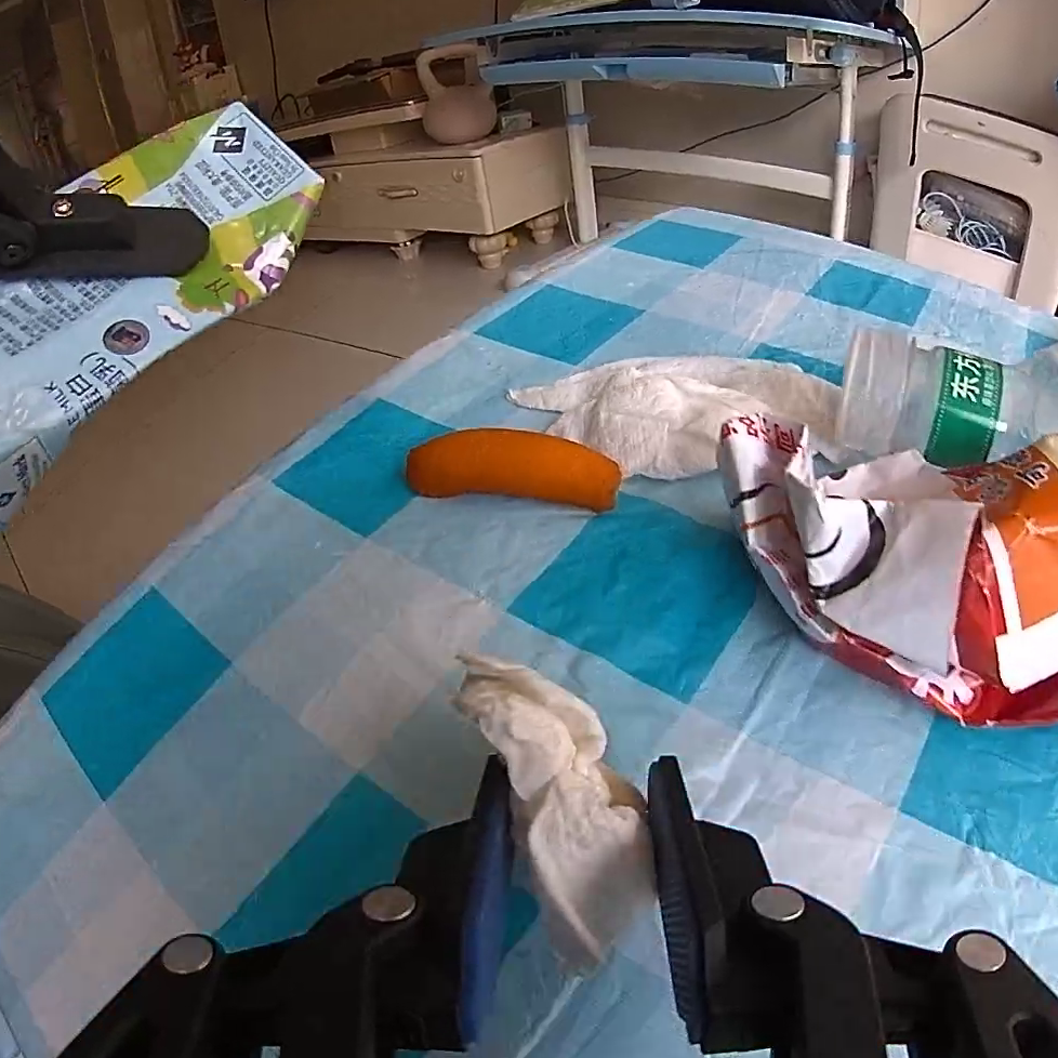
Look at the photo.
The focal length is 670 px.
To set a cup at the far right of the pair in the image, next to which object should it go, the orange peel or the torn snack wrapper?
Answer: The torn snack wrapper
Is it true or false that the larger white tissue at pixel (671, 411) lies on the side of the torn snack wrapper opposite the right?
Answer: True
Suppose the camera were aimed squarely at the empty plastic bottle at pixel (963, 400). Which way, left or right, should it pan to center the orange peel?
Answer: Left
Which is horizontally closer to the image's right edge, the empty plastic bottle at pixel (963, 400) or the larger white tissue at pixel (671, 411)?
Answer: The empty plastic bottle
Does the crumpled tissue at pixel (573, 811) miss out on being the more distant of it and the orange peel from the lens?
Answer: Yes
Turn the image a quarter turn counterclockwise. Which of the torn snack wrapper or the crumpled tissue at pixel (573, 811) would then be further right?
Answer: The crumpled tissue
